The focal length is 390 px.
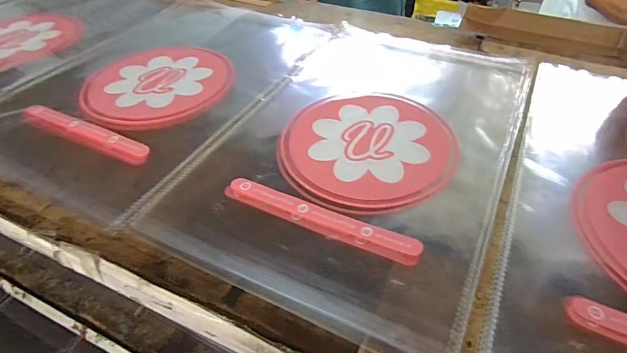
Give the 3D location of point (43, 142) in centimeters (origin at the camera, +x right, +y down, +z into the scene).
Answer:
(-25.6, -3.3, 39.1)

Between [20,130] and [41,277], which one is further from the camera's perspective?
[41,277]

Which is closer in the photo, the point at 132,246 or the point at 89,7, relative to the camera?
the point at 132,246

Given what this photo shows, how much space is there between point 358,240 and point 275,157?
121 mm

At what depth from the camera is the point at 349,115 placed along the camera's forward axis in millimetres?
398

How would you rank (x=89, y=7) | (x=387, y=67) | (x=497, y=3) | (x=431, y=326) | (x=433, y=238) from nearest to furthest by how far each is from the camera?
1. (x=431, y=326)
2. (x=433, y=238)
3. (x=387, y=67)
4. (x=89, y=7)
5. (x=497, y=3)

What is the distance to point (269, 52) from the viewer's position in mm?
509

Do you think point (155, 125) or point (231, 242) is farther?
point (155, 125)

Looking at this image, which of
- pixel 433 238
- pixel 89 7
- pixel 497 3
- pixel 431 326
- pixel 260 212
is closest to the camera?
pixel 431 326

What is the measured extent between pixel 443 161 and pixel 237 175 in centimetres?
18.3

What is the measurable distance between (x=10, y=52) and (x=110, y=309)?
39.1 centimetres

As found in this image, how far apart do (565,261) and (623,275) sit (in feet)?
0.120

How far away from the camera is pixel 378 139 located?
1.205 ft

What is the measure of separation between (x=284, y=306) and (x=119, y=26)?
0.518 metres

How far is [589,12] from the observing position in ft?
4.110

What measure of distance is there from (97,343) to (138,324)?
0.193 ft

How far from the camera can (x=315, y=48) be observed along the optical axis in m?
0.513

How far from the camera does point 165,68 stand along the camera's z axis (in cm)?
47.8

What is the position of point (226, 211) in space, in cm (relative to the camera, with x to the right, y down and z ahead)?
(-6.9, 2.8, 32.2)

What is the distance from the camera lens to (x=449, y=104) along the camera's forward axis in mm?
400

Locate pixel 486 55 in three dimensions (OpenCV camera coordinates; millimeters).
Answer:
(218, -151, 471)

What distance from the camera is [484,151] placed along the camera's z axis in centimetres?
34.4

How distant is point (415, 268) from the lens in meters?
0.271
